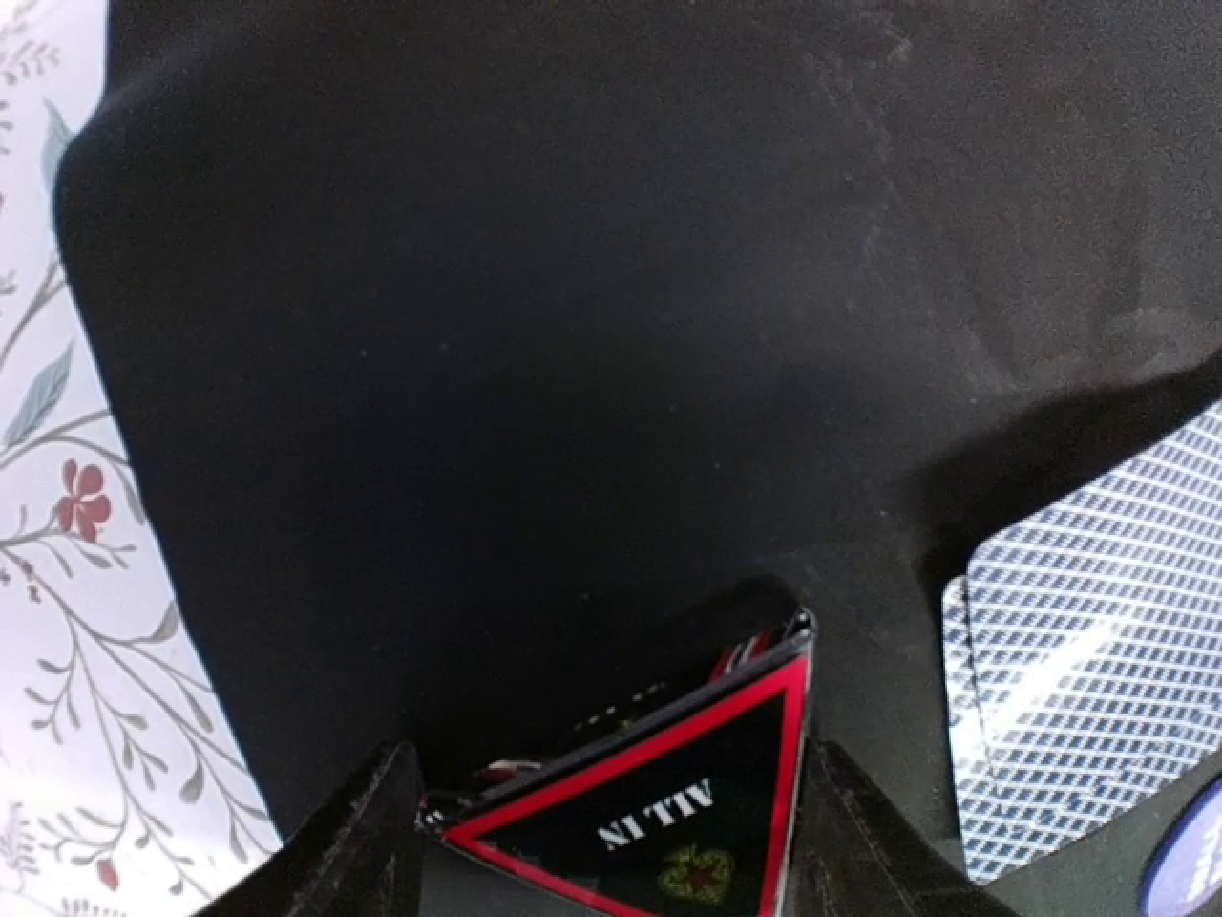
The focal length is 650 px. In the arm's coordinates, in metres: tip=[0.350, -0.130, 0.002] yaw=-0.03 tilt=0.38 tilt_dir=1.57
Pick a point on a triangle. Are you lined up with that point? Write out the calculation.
Triangle: at (673, 826)
Spot straight below the gripper: (608, 779)
Error right in the image ≈ 0.009 m
Error up in the image ≈ -0.002 m
Image right, in the arm's axes = (cos(yaw), sin(yaw)) = (cos(-0.03), sin(-0.03)) = (1.000, -0.030)
Image up, in the arm's axes = (-sin(yaw), cos(yaw)) = (0.030, 1.000)
Move = error right · image right + error up · image up = 0.009 · (1.000, -0.030) + (-0.002) · (0.030, 1.000) = (0.009, -0.002) m
Target = tip + move = (0.350, -0.130) + (0.009, -0.002) = (0.359, -0.132) m
Length of the move = √(0.009² + (-0.002)²) = 0.009 m
Lined up (within 0.02 m)? 0.009 < 0.02, so yes
